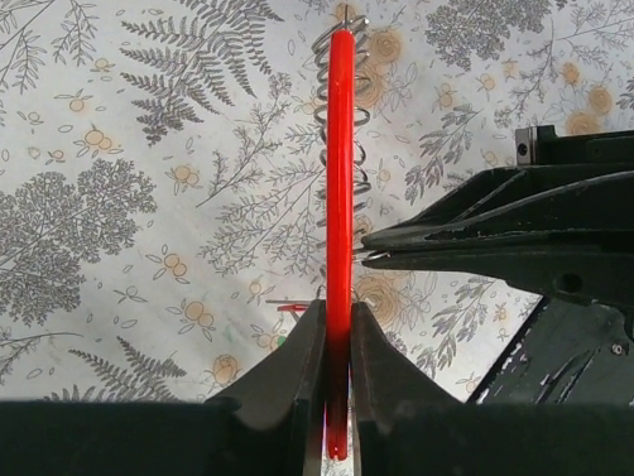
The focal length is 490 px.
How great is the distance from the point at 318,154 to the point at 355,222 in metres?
0.058

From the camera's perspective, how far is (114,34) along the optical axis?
0.347m

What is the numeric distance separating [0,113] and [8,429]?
1.152 ft

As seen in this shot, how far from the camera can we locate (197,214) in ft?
1.123

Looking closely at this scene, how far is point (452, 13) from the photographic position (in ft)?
1.378

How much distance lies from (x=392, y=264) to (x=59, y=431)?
6.90 inches

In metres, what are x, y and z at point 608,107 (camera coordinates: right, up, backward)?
(0.277, 0.124, -0.450)

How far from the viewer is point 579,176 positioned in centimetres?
18.2

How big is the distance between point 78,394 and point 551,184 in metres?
0.292

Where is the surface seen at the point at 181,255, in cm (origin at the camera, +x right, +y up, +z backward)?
(-9.1, -1.2, -33.6)

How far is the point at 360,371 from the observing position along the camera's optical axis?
9.1 cm

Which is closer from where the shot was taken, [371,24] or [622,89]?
[371,24]

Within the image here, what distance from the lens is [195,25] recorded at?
36.2 centimetres

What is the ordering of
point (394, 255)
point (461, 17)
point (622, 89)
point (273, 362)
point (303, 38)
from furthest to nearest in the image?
point (622, 89), point (461, 17), point (303, 38), point (394, 255), point (273, 362)

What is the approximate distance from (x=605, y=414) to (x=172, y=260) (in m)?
0.323

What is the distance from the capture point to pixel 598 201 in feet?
0.536

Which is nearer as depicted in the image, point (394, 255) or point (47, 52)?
point (394, 255)

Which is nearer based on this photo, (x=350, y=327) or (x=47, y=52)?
(x=350, y=327)

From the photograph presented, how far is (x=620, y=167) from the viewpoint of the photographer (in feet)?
0.541

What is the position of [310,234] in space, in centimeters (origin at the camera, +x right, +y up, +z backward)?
(-0.5, 0.3, -36.0)

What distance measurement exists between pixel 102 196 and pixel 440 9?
0.310m

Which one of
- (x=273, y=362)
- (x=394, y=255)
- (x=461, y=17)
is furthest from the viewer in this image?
(x=461, y=17)

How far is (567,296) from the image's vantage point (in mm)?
180
